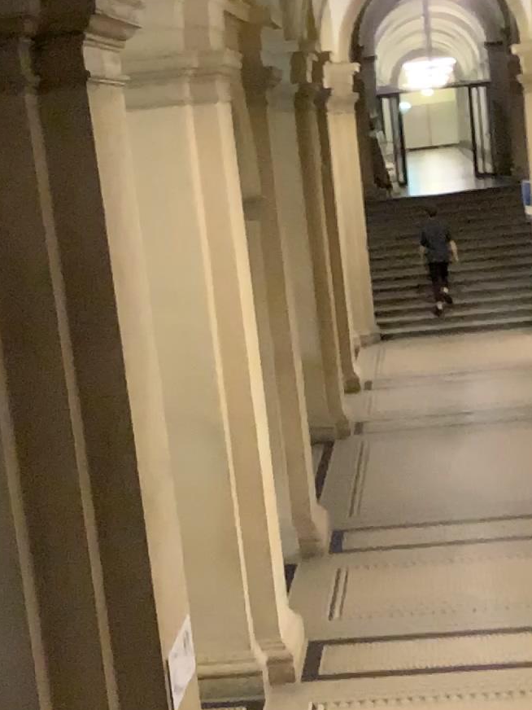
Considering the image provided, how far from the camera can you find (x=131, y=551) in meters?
4.75

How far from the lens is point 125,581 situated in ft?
15.6

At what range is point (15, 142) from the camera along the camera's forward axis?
4411 mm

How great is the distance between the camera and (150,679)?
4.83 m

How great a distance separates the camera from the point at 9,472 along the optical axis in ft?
14.6
